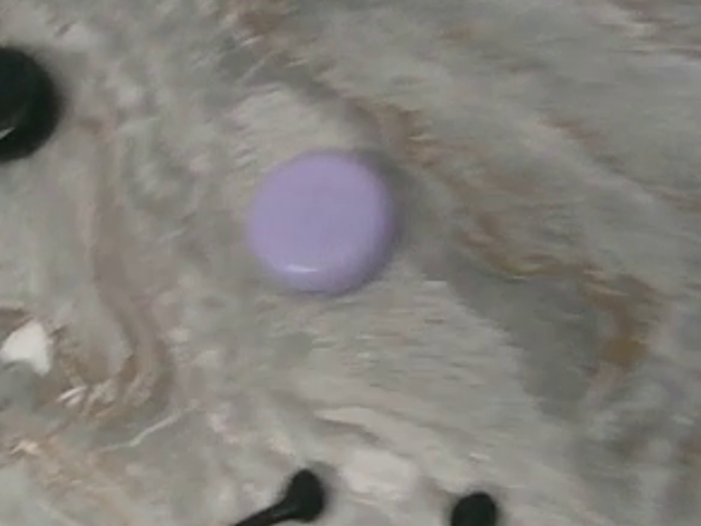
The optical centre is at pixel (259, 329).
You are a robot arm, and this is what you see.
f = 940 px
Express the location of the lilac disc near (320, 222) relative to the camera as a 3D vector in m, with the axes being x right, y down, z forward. (0.020, -0.035, 0.303)
